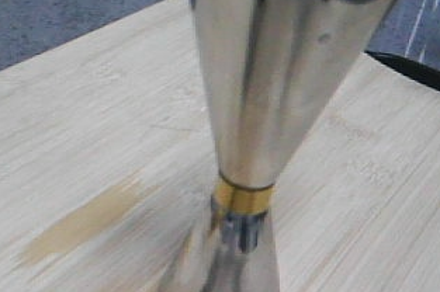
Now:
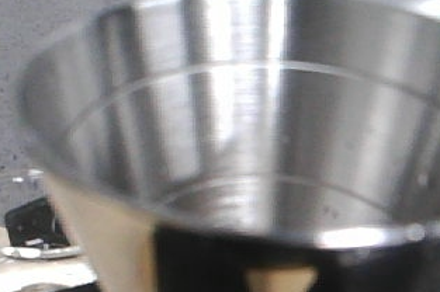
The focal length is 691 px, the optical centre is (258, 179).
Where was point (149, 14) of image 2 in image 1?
moved
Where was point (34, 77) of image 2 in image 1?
moved
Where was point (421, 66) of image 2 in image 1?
moved
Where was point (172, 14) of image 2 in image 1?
moved
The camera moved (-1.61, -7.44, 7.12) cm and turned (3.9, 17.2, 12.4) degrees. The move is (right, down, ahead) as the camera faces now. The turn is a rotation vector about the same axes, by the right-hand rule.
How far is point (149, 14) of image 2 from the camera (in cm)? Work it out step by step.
In image 1: it moved, so can't triangulate
Depth: about 10.0 cm
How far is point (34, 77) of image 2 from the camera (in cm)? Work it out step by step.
In image 1: it moved, so can't triangulate
Depth: about 8.1 cm
